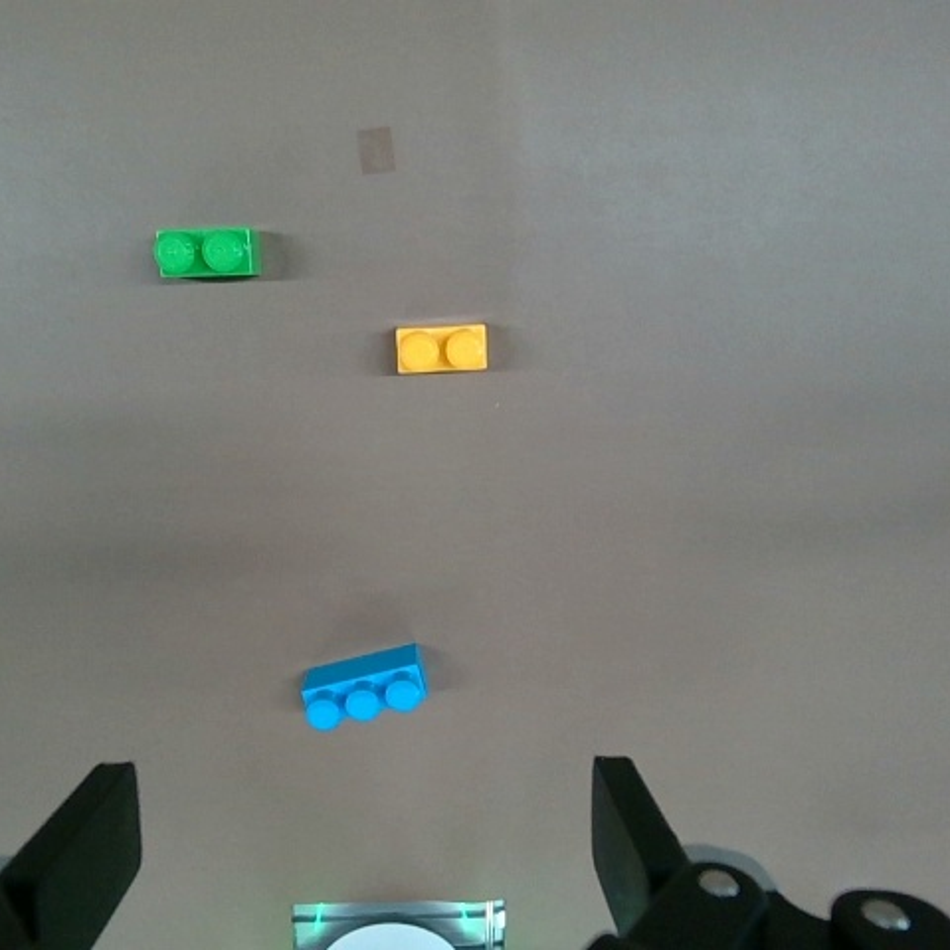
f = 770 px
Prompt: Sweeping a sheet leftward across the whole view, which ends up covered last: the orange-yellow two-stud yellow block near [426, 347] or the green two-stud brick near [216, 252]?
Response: the green two-stud brick

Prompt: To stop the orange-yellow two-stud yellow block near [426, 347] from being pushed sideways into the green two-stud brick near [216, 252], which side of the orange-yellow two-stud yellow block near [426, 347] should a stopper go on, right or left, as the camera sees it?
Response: left

